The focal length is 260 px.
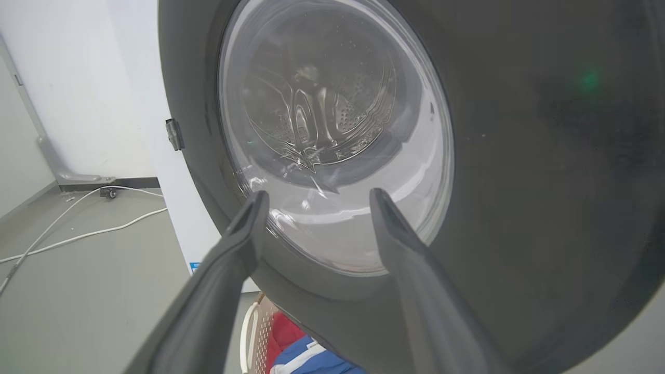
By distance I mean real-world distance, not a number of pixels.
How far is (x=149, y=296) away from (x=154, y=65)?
0.579 m

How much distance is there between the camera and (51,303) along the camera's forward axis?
59.8 centimetres

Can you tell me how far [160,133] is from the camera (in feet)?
1.316

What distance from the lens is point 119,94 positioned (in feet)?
2.866

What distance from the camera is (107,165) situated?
999 mm

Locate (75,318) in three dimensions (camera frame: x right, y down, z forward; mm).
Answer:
(-609, 332, 569)

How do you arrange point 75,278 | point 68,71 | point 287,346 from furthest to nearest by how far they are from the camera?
point 68,71 → point 75,278 → point 287,346

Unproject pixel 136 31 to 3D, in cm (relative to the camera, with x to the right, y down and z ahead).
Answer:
(-26.2, -20.1, 33.2)

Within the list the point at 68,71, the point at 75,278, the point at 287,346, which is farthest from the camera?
the point at 68,71

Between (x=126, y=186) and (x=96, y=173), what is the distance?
0.389ft

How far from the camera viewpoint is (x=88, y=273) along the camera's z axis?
2.253 feet

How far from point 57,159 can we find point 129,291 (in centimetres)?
73.1

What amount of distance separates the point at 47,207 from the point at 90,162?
219 mm

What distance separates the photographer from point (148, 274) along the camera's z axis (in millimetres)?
692

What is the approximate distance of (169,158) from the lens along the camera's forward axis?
0.425 metres

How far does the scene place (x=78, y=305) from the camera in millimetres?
600

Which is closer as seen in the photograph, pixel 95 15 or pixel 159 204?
pixel 95 15

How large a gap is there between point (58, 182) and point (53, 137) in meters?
0.186

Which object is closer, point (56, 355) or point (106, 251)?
point (56, 355)

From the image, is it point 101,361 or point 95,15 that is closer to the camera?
point 101,361

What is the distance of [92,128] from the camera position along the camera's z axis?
0.917 meters

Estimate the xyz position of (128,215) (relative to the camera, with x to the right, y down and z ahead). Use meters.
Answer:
(-0.741, 0.133, 0.912)

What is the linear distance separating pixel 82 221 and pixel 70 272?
0.912 ft
